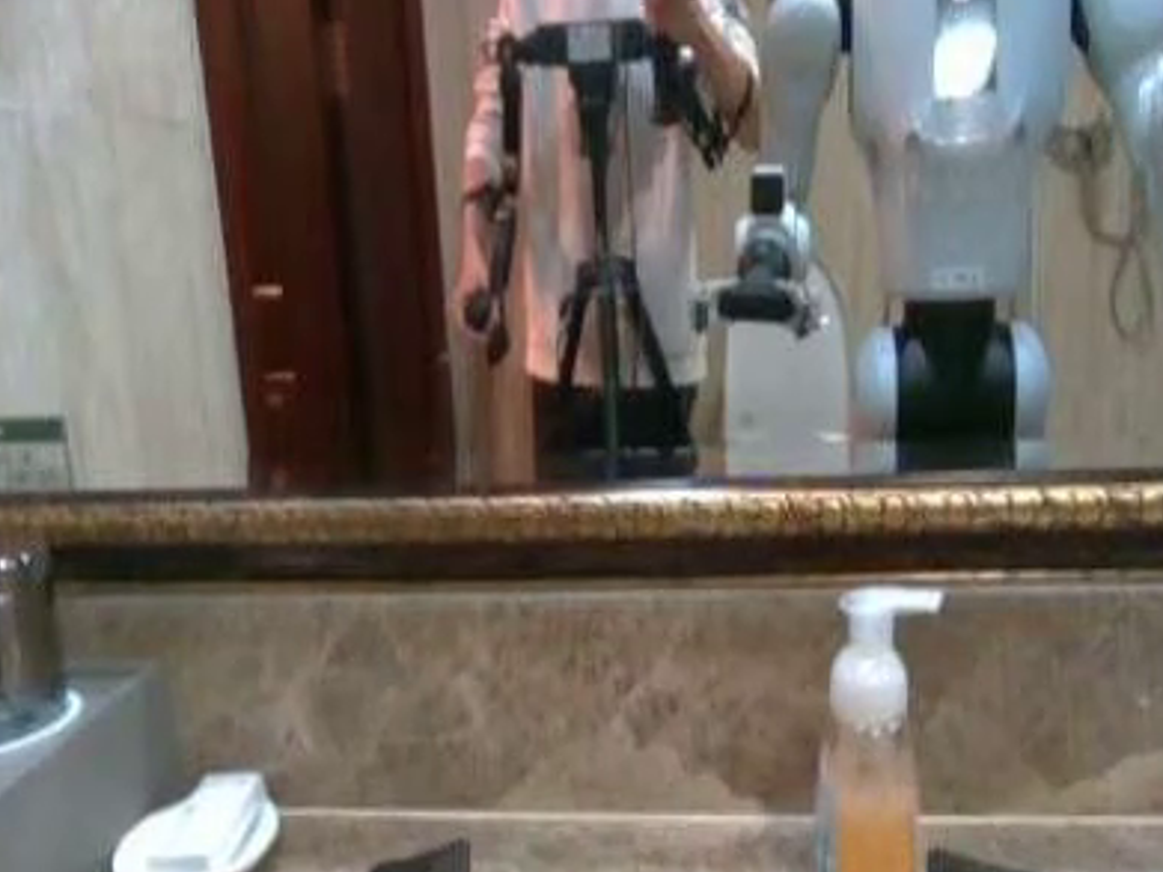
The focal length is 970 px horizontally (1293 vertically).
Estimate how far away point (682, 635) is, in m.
0.623
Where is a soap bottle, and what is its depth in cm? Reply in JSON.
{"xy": [867, 766], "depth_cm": 50.8}
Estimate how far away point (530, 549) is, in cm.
62.5
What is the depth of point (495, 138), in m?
1.624
